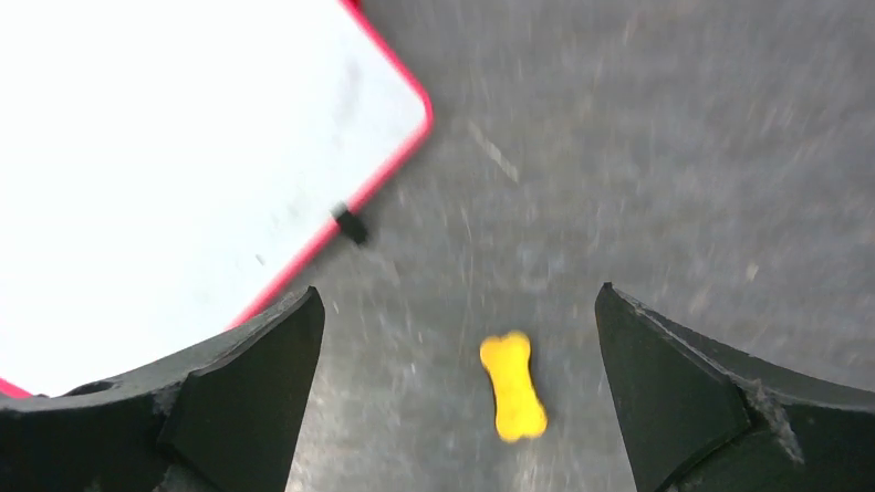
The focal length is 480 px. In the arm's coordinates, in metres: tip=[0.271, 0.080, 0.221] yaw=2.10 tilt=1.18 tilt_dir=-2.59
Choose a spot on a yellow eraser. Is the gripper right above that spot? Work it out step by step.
Yellow eraser: at (503, 351)
Where the gripper would land: (479, 351)
Offset right in the image ≈ 0.018 m
Offset up in the image ≈ 0.000 m
Image right, in the arm's axes = (cos(yaw), sin(yaw)) = (cos(2.10), sin(2.10)) = (-0.505, 0.863)
Image up, in the arm's axes = (-sin(yaw), cos(yaw)) = (-0.863, -0.505)
Move = offset right × image right + offset up × image up = 0.018 × (-0.505, 0.863) + 0.000 × (-0.863, -0.505) = (-0.009, 0.016) m
Goal = tip + move = (0.271, 0.080) + (-0.009, 0.016) = (0.262, 0.096) m
Distance to move = √((-0.009)² + 0.016²) = 0.018 m
Lined up (within 0.02 m)? 0.018 < 0.02, so yes
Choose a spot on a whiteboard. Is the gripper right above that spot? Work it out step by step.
Whiteboard: at (214, 110)
Where the gripper would land: (479, 351)
Offset right in the image ≈ -0.157 m
Offset up in the image ≈ 0.137 m
Image right, in the arm's axes = (cos(yaw), sin(yaw)) = (cos(2.10), sin(2.10)) = (-0.505, 0.863)
Image up, in the arm's axes = (-sin(yaw), cos(yaw)) = (-0.863, -0.505)
Move = offset right × image right + offset up × image up = -0.157 × (-0.505, 0.863) + 0.137 × (-0.863, -0.505) = (-0.039, -0.205) m
Goal = tip + move = (0.271, 0.080) + (-0.039, -0.205) = (0.232, -0.125) m
Distance to move = √((-0.039)² + (-0.205)²) = 0.209 m
Lined up (within 0.02 m)? 0.209 ≥ 0.02, so no
